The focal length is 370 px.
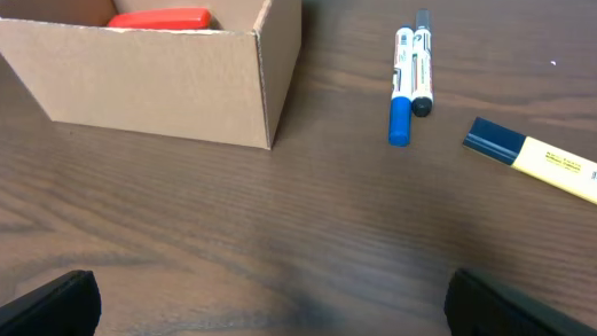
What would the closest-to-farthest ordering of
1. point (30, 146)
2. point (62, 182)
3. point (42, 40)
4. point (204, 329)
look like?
point (204, 329) → point (42, 40) → point (62, 182) → point (30, 146)

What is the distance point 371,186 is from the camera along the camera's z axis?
0.26m

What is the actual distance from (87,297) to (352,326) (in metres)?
0.15

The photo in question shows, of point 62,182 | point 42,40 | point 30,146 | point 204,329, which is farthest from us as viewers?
point 30,146

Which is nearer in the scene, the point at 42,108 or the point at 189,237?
the point at 189,237

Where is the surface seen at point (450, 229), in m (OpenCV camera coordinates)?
(0.093, 0.038, 0.236)

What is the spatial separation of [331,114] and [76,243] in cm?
20.5

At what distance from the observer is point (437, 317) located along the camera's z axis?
0.20 meters

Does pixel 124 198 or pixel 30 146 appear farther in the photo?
pixel 30 146

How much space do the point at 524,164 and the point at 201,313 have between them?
0.22 metres

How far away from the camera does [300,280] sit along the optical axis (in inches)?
8.51

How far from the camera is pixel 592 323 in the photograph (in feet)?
0.67

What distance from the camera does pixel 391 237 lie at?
0.764 ft

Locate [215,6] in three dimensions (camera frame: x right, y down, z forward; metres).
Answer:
(-0.076, -0.150, 0.335)

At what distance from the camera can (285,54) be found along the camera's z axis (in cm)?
28.1

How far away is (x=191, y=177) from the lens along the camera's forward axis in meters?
0.26

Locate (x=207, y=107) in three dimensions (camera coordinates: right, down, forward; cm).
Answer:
(-6.2, -4.1, 24.8)

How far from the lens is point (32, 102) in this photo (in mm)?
311

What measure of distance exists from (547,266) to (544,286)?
0.041 feet

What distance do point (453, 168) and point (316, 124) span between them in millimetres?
102

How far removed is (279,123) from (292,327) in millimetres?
152

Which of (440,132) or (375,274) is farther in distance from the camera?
(440,132)

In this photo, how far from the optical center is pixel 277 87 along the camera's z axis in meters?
0.27
